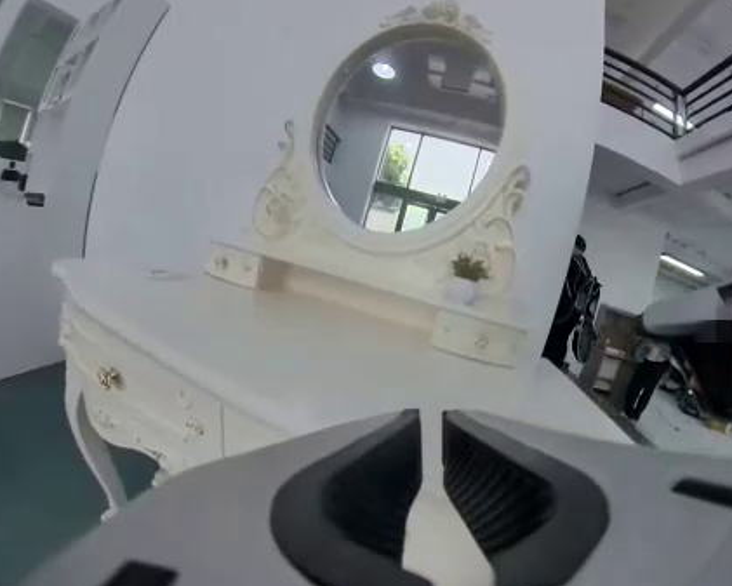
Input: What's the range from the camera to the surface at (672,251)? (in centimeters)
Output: About 227.3 centimeters
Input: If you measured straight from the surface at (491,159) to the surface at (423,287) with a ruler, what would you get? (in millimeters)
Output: About 352 millimeters
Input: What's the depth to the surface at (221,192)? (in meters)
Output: About 0.726 meters
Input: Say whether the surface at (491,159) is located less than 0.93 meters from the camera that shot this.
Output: Yes
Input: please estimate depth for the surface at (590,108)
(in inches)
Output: About 16.8 inches
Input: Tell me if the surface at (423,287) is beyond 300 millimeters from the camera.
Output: Yes
